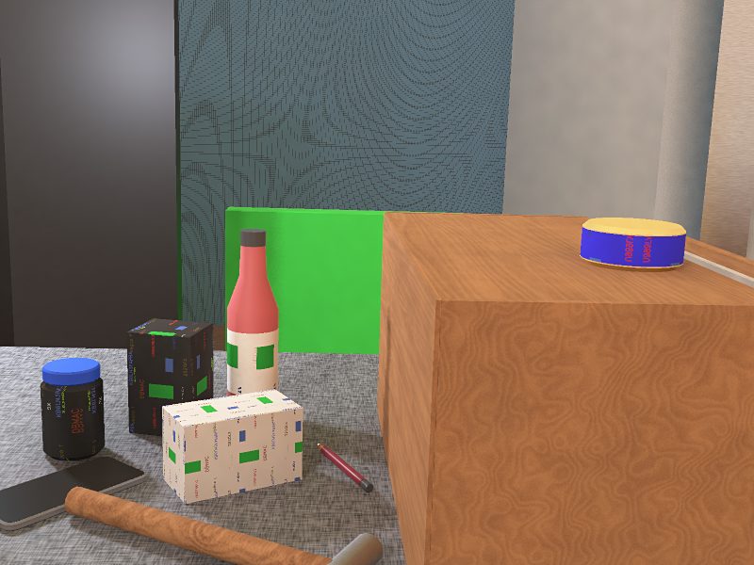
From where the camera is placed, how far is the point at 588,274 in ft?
2.321

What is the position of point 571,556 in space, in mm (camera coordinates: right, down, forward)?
(139, 195, 635)

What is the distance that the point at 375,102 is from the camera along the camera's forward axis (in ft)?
13.766

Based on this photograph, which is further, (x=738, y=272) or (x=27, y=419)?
(x=27, y=419)

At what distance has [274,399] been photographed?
916 millimetres

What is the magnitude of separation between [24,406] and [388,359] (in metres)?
0.472

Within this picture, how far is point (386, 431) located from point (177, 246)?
4.214 ft

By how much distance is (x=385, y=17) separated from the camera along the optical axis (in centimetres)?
414.1

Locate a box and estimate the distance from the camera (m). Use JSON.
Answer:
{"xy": [167, 369], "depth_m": 1.000}

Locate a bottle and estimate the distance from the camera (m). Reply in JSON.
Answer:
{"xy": [252, 322], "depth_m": 1.026}

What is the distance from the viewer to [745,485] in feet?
2.076

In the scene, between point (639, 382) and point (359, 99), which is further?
point (359, 99)

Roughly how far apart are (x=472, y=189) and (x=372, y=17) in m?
1.028

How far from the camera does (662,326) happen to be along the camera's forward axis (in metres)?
0.605

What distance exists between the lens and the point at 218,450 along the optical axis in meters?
0.855

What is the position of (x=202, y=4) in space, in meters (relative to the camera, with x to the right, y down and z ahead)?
(-0.720, -1.146, 3.672)

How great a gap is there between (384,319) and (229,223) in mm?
1813

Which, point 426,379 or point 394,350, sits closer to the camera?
point 426,379

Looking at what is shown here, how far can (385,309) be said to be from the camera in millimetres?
1018
